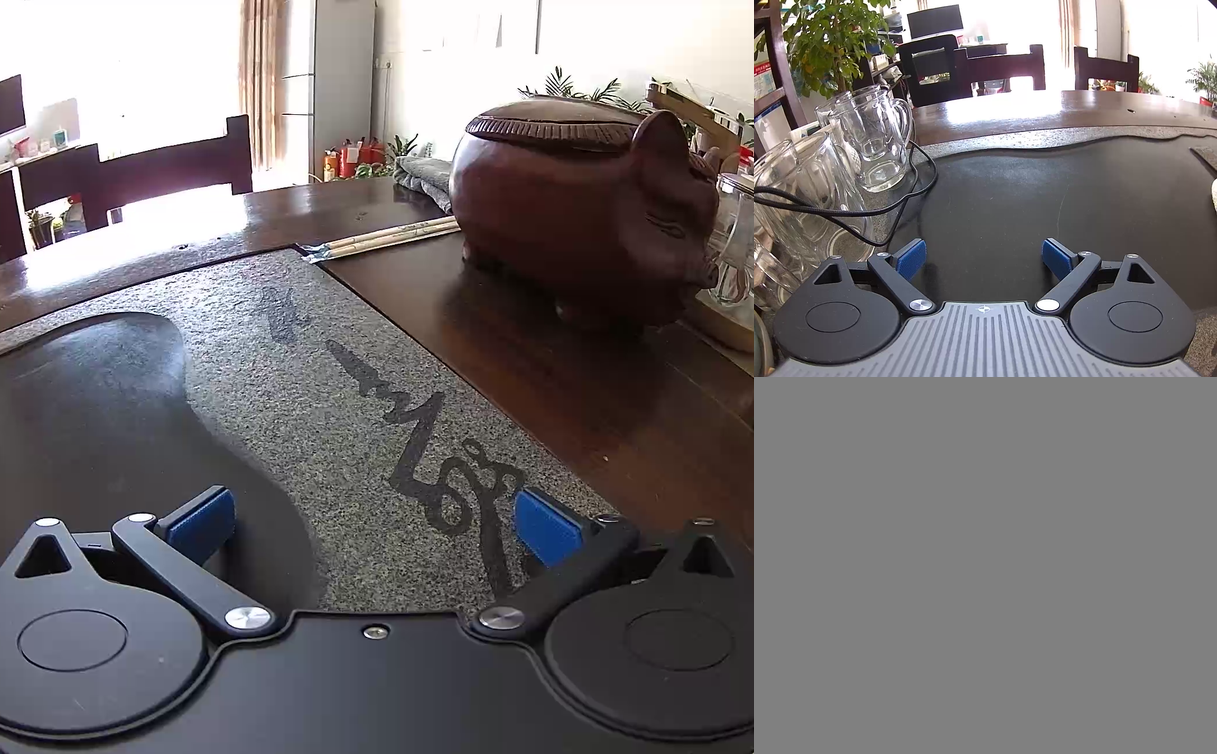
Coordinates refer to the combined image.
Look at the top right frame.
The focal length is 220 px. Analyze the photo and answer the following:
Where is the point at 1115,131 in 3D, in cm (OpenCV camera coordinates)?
(20.7, -9.2, 28.8)

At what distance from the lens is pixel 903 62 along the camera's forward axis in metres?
1.323

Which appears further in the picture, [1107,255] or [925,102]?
[925,102]

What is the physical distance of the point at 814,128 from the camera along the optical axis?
1.214 ft

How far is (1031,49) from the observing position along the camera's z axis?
776 mm

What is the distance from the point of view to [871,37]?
82.7 cm

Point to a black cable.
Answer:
(840, 213)

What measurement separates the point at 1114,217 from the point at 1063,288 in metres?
0.137

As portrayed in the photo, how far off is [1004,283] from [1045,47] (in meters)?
3.766

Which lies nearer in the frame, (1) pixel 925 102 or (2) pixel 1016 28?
(1) pixel 925 102

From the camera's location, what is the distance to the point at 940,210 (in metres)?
0.201

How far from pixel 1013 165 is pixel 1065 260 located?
152 millimetres

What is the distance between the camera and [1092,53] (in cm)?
255.1

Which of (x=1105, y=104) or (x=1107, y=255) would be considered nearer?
(x=1107, y=255)

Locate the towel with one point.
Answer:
(1214, 195)

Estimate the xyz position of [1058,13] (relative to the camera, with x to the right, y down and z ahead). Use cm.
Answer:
(119.2, -285.1, 246.4)

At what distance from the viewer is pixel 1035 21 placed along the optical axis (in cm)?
257.8

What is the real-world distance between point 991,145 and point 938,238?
15.3cm

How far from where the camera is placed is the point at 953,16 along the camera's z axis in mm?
1799
